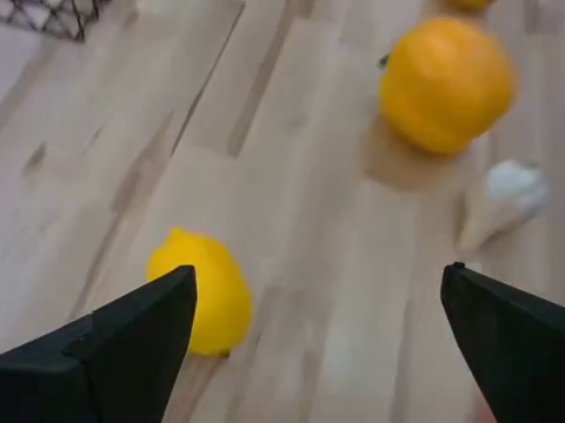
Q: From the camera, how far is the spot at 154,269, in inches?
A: I'd estimate 7.6 inches.
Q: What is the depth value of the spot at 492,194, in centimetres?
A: I'd estimate 23.1 centimetres.
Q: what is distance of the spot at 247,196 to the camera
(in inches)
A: Around 10.1 inches.
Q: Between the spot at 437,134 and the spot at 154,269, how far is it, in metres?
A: Approximately 0.194 metres.
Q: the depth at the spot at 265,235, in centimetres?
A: Estimated at 24.6 centimetres.
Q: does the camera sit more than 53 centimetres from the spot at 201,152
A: no
